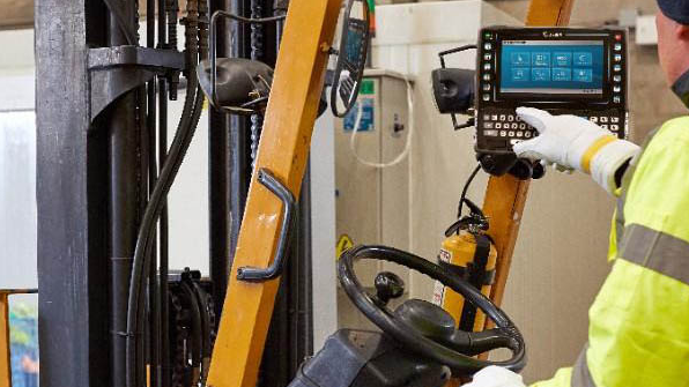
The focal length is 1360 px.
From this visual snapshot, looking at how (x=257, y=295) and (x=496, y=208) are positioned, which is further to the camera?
(x=496, y=208)

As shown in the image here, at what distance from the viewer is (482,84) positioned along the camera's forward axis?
3.03 metres

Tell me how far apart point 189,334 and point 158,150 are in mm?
505

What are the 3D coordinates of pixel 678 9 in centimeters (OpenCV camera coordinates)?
(59, -33, 243)

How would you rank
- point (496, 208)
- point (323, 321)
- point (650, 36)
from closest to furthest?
point (496, 208) < point (323, 321) < point (650, 36)

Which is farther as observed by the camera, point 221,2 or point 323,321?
point 323,321

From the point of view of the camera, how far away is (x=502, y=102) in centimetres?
304

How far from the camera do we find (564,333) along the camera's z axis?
6612 mm

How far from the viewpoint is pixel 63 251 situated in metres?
3.56

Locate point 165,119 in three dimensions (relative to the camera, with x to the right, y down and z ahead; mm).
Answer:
(-477, -197, 3654)

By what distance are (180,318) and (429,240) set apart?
2.02 m

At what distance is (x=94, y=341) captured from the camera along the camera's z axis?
3.53 m

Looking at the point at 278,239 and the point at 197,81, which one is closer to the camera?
the point at 278,239

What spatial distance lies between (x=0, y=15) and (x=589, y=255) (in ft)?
17.9

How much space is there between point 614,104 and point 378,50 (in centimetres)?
297

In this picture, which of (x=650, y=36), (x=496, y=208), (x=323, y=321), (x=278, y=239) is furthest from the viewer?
(x=650, y=36)

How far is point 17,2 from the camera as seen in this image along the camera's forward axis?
10486mm

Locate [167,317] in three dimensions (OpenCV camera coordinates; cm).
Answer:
(-47, 33, 363)

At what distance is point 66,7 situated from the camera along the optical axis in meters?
3.57

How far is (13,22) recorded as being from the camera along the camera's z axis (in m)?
10.5

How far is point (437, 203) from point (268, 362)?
1.74 meters

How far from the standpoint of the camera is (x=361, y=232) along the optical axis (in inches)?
214

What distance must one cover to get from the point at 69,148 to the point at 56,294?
38 centimetres
